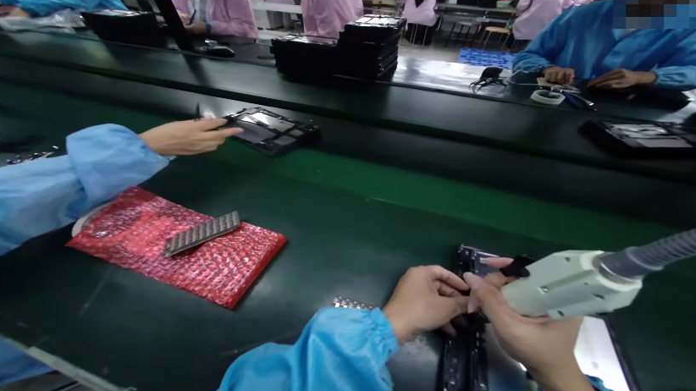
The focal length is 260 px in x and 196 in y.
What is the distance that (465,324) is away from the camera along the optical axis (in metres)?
0.323

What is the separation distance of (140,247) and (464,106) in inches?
40.28

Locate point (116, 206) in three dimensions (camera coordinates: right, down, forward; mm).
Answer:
(-340, 18, 407)

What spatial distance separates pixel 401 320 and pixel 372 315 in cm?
2.8

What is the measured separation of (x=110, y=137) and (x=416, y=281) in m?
0.467

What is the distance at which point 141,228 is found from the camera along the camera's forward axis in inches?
16.56

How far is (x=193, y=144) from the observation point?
1.439ft

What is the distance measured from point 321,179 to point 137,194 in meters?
0.289

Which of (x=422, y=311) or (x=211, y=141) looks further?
(x=211, y=141)

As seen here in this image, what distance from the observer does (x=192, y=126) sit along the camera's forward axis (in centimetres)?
41.9

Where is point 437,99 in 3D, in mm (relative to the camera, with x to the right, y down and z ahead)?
(350, -495, 951)

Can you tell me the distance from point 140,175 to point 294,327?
35.3 centimetres

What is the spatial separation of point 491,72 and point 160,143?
1.087 meters

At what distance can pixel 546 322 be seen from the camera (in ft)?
0.708

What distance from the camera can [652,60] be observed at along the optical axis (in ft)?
2.649

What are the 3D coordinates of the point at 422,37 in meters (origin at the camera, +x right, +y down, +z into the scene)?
(1.012, -2.853, 3.190)

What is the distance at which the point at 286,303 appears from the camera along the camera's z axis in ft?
1.224

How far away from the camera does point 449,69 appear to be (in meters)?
0.952

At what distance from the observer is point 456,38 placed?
3.205 m
